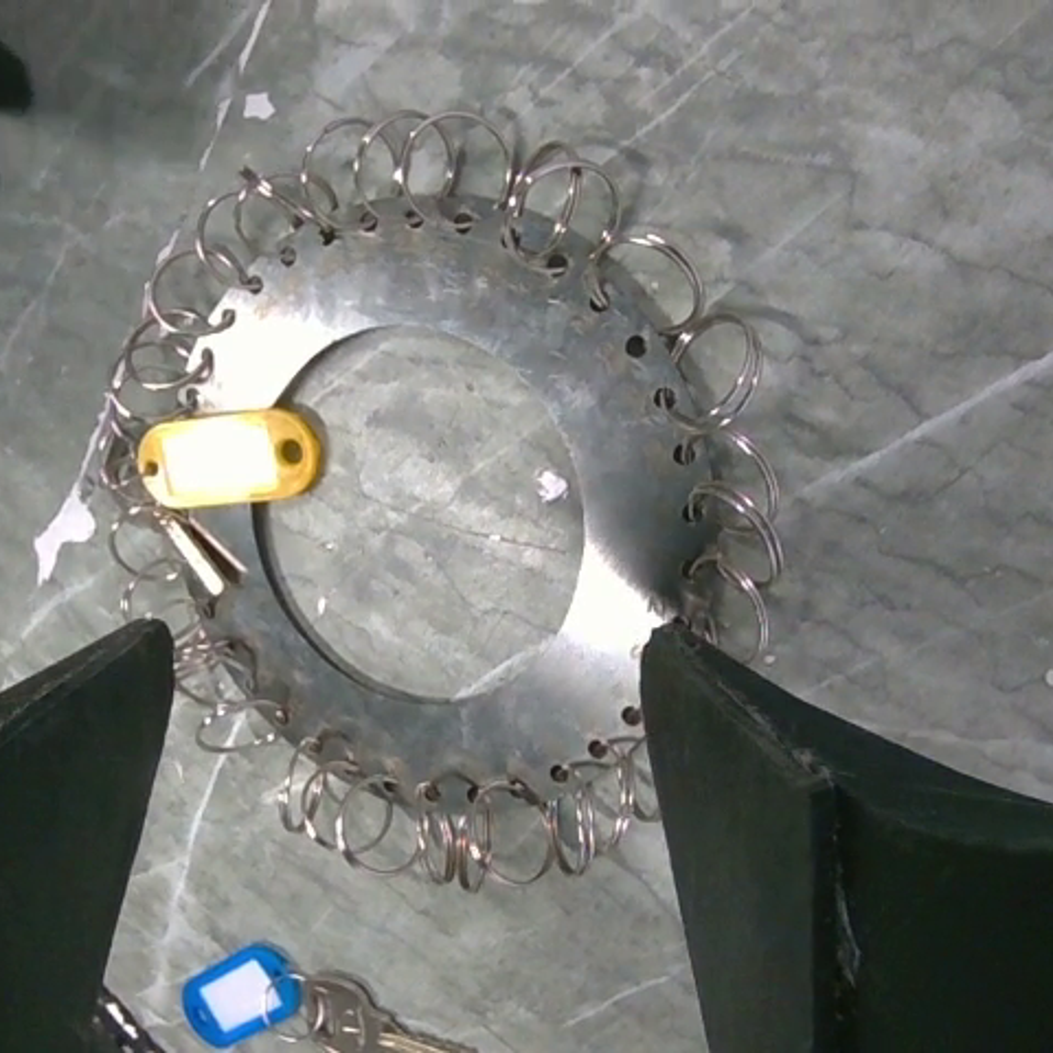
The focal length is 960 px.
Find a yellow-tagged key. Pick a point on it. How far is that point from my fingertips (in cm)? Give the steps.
Where the fingertips would meet: pixel (405, 642), depth: about 14.9 cm
Yellow-tagged key: pixel (229, 459), depth: about 23.0 cm
Forward = object depth - fingertip depth = 23.0 - 14.9 = 8.1 cm
Right of the fingertips: about -4.6 cm
Down from the fingertips: about -3.4 cm
Straight-line distance = sqrt(forward^2 + right^2 + down^2) = sqrt(8.1^2 + (-4.6)^2 + (-3.4)^2) = 9.9 cm
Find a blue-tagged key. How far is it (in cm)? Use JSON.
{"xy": [242, 997], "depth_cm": 26.7}
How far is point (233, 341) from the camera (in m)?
0.231
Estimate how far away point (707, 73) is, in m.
0.174
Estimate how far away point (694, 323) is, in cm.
17.8
